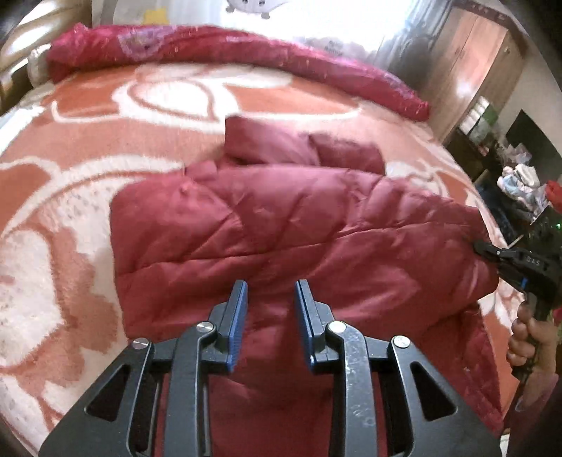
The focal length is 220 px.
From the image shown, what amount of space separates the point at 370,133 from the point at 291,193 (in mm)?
486

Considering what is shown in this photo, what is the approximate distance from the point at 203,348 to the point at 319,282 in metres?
0.078

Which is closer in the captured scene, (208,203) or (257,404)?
(257,404)

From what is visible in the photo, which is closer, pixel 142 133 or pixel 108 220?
pixel 108 220

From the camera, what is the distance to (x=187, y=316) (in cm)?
11.1

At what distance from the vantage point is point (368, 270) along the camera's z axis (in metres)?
0.128

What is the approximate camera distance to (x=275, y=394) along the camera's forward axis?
9.7 cm

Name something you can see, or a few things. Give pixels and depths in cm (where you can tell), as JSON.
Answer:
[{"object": "bed", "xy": [70, 147]}, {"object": "red padded jacket", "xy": [281, 218], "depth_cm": 13.6}]

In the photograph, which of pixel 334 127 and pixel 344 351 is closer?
pixel 344 351

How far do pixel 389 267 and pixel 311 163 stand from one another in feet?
0.580

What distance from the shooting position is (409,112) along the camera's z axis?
0.765m

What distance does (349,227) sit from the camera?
0.457 feet

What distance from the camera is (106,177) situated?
22.4 cm

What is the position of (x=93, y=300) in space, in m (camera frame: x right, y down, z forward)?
(-0.172, 0.068, 0.150)

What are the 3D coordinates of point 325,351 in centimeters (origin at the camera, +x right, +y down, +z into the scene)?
(2.0, 4.5, 7.0)

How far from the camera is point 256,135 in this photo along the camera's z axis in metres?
0.256

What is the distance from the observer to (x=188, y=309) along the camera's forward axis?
11.4 cm

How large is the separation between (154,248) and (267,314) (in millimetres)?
80
